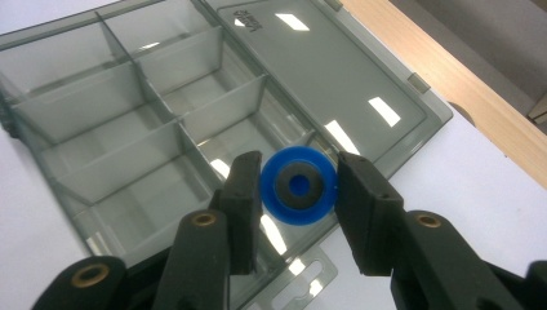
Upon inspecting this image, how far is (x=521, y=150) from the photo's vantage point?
275mm

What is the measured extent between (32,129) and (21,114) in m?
0.011

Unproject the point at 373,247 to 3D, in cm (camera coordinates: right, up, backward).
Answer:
(2.6, -2.4, -7.2)

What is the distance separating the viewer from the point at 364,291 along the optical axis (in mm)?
173

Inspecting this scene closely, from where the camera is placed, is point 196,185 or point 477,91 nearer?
point 196,185

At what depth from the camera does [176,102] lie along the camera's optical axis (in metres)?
0.203

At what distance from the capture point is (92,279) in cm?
5.4

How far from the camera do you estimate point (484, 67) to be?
130.9cm

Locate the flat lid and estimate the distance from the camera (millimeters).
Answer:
[323,78], 238 millimeters

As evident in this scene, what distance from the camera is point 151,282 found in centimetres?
6.3

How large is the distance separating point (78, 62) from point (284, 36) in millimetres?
161

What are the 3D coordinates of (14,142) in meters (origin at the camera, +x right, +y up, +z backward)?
(-0.158, 0.008, -0.171)

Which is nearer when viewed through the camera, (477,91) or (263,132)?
(263,132)

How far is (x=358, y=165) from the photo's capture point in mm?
85

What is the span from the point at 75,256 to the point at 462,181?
0.271 m

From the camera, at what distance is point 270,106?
0.212m

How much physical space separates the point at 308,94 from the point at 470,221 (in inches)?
6.14

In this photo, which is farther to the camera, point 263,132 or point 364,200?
point 263,132
